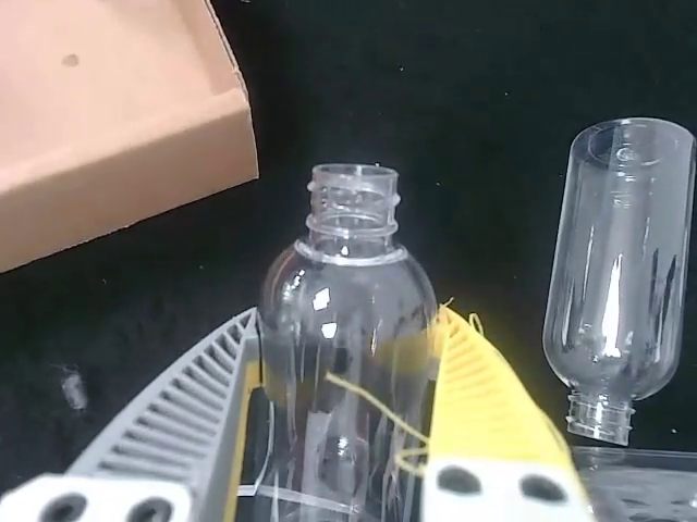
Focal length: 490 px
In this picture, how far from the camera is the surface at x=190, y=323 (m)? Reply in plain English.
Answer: Looking through the camera, the surface at x=190, y=323 is about 0.228 metres away.
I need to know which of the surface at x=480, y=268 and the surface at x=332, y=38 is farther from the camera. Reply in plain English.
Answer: From the camera's viewpoint, the farther of the surface at x=480, y=268 and the surface at x=332, y=38 is the surface at x=332, y=38.
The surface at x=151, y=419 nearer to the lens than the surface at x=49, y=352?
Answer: yes
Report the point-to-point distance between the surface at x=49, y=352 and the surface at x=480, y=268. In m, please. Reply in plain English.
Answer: Between the surface at x=49, y=352 and the surface at x=480, y=268, the distance is 0.205 metres.
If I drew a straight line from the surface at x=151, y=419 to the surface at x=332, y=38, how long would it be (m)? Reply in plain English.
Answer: From the surface at x=151, y=419 to the surface at x=332, y=38 it is 0.275 metres.
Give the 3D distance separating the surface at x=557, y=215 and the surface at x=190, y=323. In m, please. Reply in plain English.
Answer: Taking depth into account, the surface at x=557, y=215 and the surface at x=190, y=323 are 0.190 metres apart.
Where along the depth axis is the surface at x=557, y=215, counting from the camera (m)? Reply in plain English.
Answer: From the lens, the surface at x=557, y=215 is about 0.255 metres away.
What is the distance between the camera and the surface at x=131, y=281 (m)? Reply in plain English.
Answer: In this image, the depth of the surface at x=131, y=281 is roughly 0.236 metres.
